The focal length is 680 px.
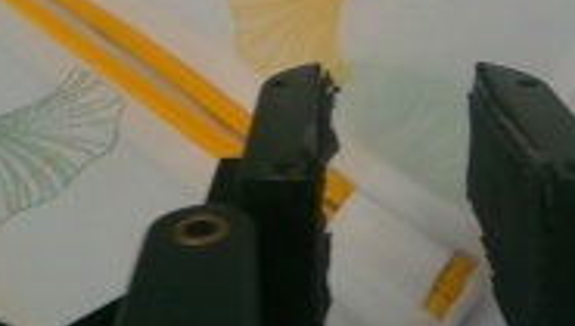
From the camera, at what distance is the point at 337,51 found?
0.159 metres

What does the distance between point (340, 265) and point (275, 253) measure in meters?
0.047

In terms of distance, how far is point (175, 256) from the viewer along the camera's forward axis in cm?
7.0

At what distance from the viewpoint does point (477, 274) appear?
112mm

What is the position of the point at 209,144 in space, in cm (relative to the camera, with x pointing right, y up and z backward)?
(-1.7, 0.5, -15.6)

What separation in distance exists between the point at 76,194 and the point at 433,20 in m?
0.092

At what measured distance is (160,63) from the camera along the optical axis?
0.566 feet

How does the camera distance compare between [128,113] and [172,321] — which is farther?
[128,113]

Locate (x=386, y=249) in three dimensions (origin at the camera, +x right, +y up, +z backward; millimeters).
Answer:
(18, -15, -123)

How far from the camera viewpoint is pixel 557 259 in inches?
2.92

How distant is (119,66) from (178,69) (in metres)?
0.017

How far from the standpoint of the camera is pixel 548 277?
2.95 inches

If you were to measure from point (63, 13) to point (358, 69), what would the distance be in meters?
0.089

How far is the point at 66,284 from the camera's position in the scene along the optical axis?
0.145 metres

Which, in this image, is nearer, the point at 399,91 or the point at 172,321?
the point at 172,321

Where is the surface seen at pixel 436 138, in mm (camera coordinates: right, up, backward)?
(30, 5, -136)

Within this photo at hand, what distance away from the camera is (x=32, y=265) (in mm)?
152

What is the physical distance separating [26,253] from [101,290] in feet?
0.080

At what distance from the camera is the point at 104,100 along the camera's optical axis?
172 mm

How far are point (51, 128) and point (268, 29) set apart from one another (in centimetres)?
5.9
